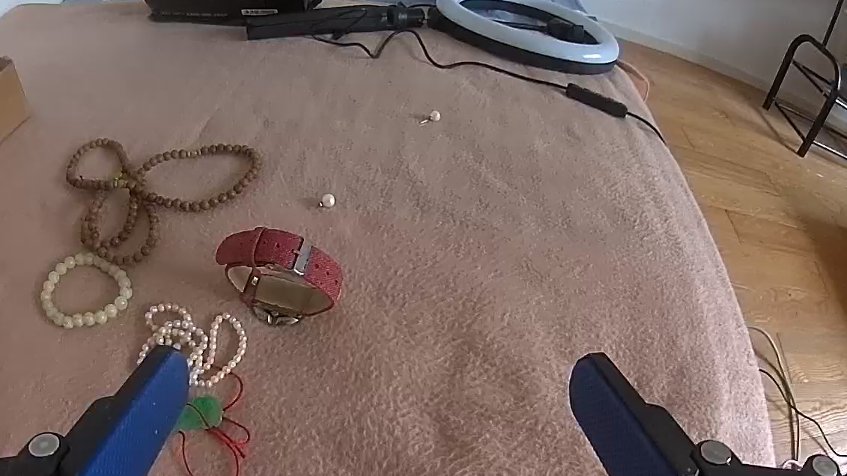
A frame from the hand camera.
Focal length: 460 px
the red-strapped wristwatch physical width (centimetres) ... 6
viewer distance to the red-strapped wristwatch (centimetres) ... 20
